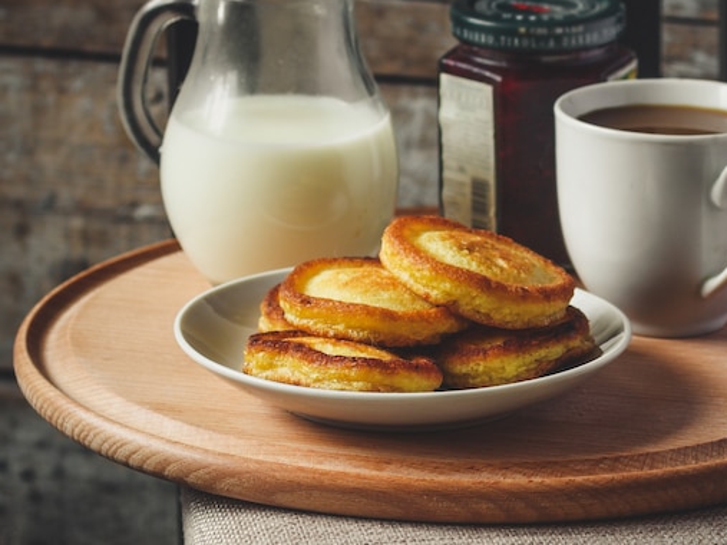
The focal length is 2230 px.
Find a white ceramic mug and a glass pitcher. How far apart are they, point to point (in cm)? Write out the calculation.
White ceramic mug: at (670, 202), depth ≈ 93.8 cm
Glass pitcher: at (268, 109), depth ≈ 100.8 cm
Offset in the image plane ≈ 17.9 cm
Depth offset = 100.8 - 93.8 = 7.0 cm
Straight-line distance = √(offset in the image plane² + depth offset²) = √(17.9² + 7.0²) = 19.2 cm
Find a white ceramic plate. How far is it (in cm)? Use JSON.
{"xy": [382, 412], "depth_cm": 84.2}
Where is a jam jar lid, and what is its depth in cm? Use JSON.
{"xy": [537, 19], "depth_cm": 100.7}
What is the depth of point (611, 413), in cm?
89.3
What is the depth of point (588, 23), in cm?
100.9
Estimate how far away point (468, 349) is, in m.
0.860
